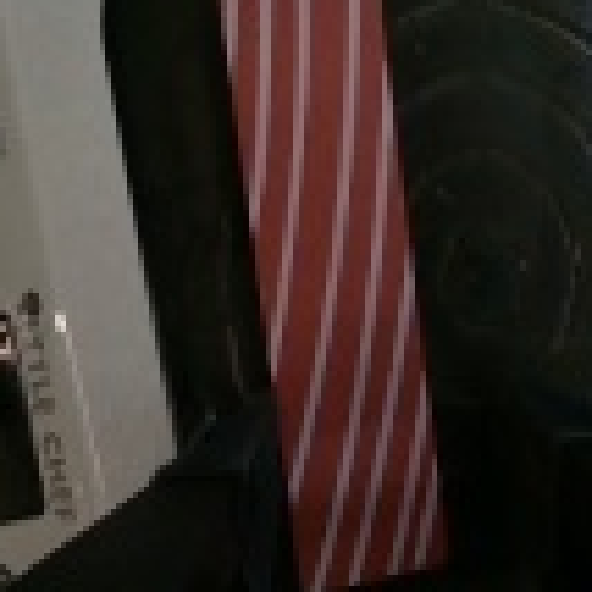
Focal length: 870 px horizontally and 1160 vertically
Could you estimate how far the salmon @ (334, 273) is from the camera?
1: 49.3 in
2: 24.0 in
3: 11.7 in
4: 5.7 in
4
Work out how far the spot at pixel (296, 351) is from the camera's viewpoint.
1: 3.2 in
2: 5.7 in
2
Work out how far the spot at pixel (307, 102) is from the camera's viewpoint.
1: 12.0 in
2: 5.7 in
2
